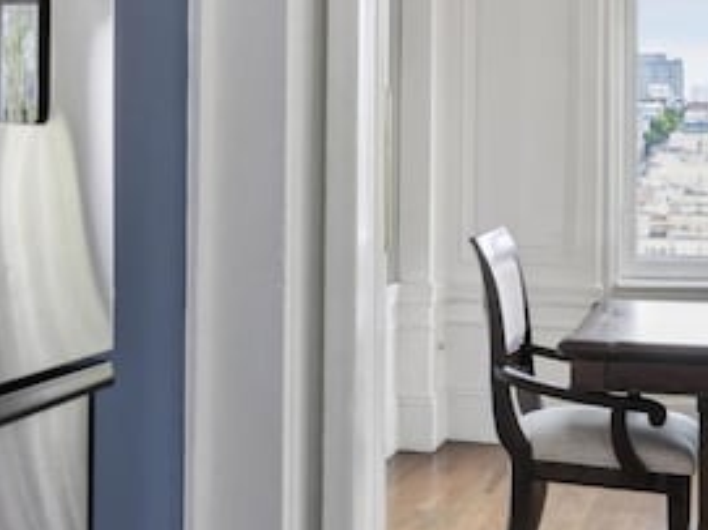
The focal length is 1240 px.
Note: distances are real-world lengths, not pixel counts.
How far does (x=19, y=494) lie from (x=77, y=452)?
123 mm

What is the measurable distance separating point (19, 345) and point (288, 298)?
0.56 meters

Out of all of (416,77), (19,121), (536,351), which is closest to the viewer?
(19,121)

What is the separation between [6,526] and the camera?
4.15ft

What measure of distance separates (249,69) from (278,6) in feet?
0.32

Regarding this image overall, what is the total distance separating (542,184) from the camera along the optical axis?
207 inches

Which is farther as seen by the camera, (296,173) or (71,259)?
(296,173)

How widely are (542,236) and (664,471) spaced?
2137mm

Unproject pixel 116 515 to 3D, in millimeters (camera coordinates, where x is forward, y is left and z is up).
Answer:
(1558, 295, -309)

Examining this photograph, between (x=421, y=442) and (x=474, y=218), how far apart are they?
38.0 inches

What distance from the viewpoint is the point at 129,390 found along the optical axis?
62.5 inches

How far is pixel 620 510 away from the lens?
4376mm

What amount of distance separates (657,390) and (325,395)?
1.58 m

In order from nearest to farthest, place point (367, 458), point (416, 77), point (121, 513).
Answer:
point (121, 513) → point (367, 458) → point (416, 77)

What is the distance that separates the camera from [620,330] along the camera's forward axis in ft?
11.3

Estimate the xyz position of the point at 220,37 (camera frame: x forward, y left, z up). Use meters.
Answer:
(1.74, 0.19, 0.32)

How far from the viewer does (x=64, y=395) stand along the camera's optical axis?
1.34 meters

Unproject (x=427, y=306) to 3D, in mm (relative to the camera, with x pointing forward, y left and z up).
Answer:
(5113, -296, -167)

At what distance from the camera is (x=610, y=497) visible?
4.52 m

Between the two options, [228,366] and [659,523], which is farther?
[659,523]

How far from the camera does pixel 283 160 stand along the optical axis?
173 cm

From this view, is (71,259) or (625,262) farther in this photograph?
(625,262)

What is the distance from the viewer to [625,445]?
10.7 feet
